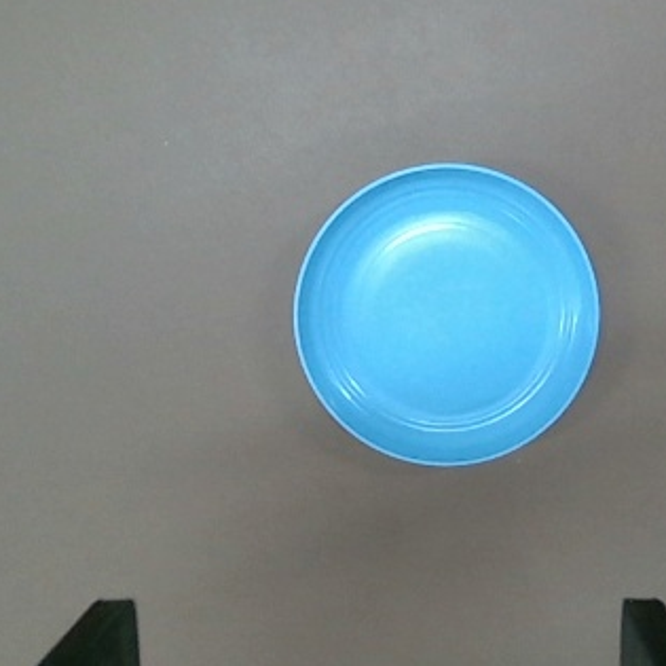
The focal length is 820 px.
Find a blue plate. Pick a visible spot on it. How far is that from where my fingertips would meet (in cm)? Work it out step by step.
Where the fingertips would meet: at (382, 617), depth ≈ 16.4 cm
Blue plate: at (449, 307), depth ≈ 54.8 cm
Ahead = object depth - fingertip depth = 54.8 - 16.4 = 38.4 cm
Right of the fingertips ≈ 2.1 cm
Down from the fingertips ≈ -6.2 cm
Straight-line distance = √(ahead² + right² + down²) = √(38.4² + 2.1² + (-6.2)²) = 39.0 cm
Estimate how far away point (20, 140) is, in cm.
53.2
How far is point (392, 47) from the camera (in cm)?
53.1
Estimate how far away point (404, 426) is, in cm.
54.7
